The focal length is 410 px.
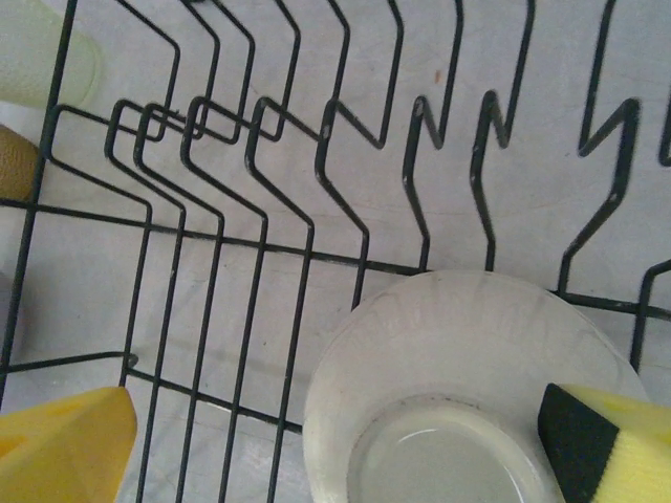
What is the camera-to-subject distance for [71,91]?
27.4 cm

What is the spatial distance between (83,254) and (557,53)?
29.7cm

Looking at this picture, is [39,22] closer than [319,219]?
No

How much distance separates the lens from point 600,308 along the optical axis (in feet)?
0.502

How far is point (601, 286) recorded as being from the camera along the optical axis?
16.4cm

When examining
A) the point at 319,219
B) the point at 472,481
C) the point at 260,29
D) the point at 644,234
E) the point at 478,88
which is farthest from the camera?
the point at 260,29

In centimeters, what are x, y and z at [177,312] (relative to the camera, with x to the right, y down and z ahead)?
(-9.0, 3.5, 24.3)

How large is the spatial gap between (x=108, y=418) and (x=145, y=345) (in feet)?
0.594

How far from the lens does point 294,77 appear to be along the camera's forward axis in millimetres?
225

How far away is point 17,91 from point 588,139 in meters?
0.318

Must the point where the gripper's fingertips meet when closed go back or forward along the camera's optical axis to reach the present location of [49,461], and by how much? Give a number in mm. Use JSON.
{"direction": "back", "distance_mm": 25}

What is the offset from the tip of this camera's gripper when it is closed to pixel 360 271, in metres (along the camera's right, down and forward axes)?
(0.012, -0.026, 0.099)

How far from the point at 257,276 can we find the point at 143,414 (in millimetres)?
117

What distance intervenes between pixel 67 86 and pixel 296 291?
21.1 centimetres

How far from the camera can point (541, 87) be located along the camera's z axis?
0.178 meters

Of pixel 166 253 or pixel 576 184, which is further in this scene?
pixel 166 253

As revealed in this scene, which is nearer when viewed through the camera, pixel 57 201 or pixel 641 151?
pixel 641 151

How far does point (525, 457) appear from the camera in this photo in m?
0.084

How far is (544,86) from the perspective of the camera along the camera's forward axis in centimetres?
17.7

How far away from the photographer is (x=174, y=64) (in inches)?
10.05

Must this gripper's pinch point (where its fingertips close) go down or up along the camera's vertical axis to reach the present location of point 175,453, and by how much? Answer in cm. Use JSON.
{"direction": "down", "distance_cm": 8.0}

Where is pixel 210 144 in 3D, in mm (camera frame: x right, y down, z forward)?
(-71, -65, 243)

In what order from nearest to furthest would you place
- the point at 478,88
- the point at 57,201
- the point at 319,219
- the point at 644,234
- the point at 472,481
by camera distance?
the point at 472,481, the point at 644,234, the point at 478,88, the point at 319,219, the point at 57,201

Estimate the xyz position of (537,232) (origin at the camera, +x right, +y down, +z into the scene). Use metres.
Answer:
(0.088, -0.009, 0.174)

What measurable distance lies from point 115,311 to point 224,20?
193mm

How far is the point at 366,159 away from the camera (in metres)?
0.206

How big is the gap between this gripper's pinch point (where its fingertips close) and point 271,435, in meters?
0.138
